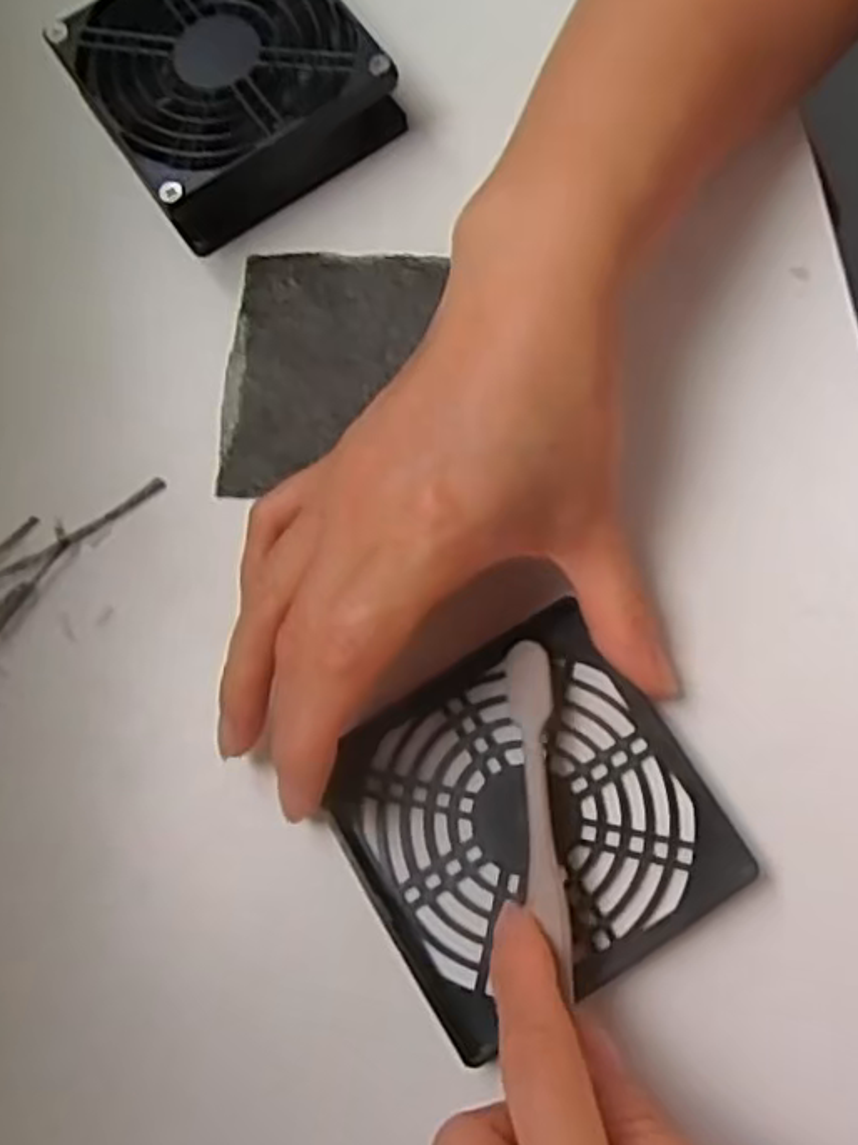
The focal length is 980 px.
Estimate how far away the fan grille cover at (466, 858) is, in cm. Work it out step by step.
Endpoints: (382, 921), (673, 731)
Actual size ≈ 10.2 cm
Apparent size = √((673 - 382)² + (921 - 731)²) = 348 px
Distance from the camera = focal length · actual size / apparent size = 980 · 10.2 / 348 = 28.7 cm
